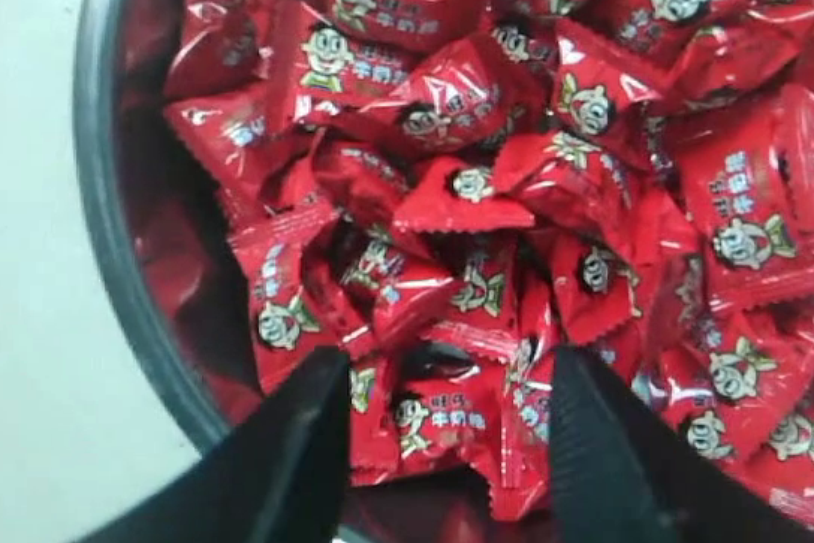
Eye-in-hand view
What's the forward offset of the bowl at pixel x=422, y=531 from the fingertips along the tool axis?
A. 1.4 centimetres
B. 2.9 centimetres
B
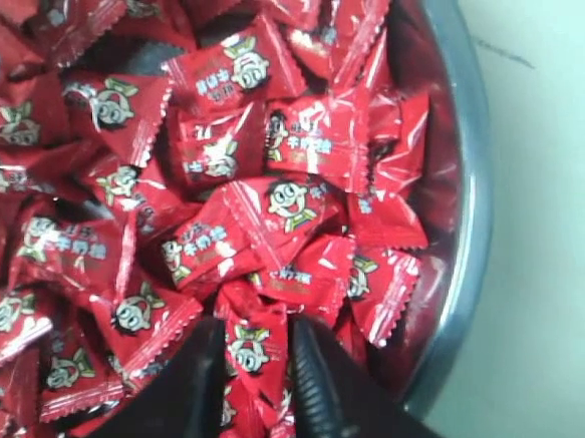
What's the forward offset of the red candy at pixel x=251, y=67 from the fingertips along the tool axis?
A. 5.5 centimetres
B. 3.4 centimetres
A
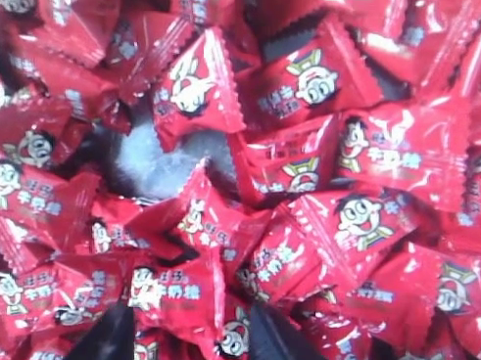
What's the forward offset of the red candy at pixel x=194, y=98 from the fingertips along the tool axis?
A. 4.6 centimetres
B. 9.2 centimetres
A
